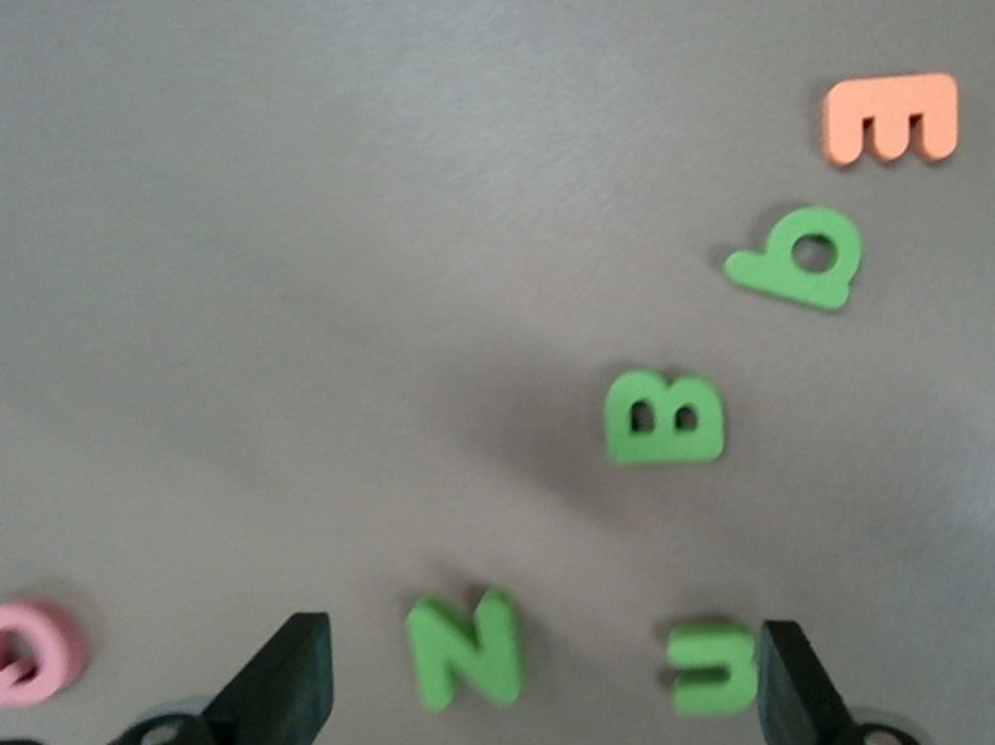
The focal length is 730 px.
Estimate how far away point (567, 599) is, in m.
0.21
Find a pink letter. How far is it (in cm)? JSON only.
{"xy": [23, 653], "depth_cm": 23.0}
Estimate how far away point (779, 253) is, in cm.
19.1
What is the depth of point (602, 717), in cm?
21.8
